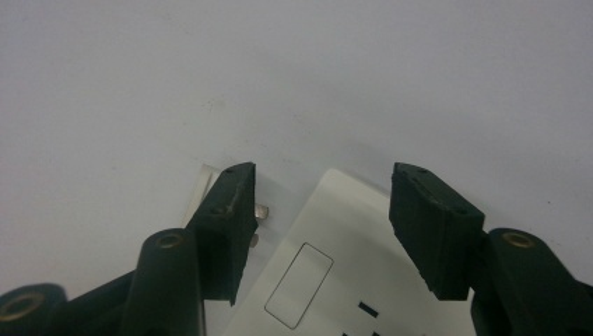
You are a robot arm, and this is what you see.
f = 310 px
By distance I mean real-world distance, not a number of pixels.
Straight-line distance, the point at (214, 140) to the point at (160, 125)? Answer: The distance is about 3.5 cm.
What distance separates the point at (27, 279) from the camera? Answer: Somewhere near 15.2 cm.
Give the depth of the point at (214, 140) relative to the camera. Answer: Maybe 16.7 cm.
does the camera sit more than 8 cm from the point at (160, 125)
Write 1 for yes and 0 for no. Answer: 1
